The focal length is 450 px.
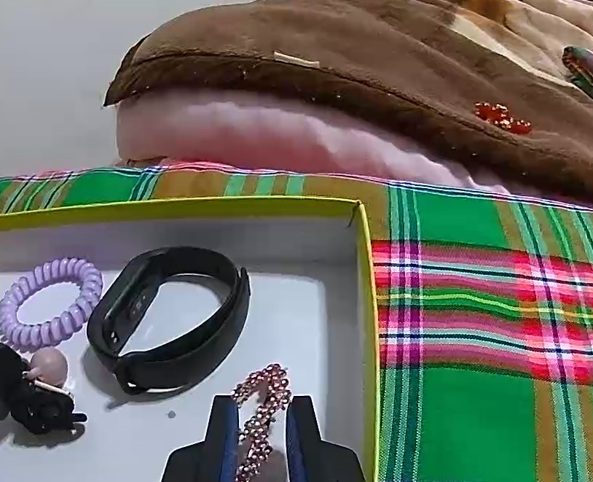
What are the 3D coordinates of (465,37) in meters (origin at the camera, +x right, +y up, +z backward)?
(0.194, 0.236, -0.451)

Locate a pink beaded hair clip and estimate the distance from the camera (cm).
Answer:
(258, 437), 12.7 cm

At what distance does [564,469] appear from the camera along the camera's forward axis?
0.12 metres

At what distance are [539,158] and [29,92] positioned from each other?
3.227ft

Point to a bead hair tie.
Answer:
[51, 367]

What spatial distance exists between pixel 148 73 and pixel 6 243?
9.89 inches

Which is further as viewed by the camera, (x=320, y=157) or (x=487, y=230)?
(x=320, y=157)

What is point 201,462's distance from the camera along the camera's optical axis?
0.08 m

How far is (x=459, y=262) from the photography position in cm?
18.7

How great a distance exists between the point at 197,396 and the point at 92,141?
106.0cm

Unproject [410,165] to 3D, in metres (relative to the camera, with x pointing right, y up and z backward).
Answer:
(0.082, 0.055, -0.315)

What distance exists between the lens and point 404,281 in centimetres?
18.1

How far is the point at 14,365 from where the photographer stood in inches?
5.00

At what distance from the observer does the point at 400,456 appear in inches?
4.93

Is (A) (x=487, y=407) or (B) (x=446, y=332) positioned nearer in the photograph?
(A) (x=487, y=407)

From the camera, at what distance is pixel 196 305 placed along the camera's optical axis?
178 mm

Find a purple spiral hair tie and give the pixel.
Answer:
(51,302)

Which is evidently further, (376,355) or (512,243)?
(512,243)

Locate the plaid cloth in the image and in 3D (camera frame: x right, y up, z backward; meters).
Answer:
[517, 356], at (0.084, -0.041, -0.150)

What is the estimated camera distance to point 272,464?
12.6cm

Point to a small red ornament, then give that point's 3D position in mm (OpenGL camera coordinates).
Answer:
(503,117), at (182, 112, -356)

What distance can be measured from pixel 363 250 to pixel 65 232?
5.40 inches
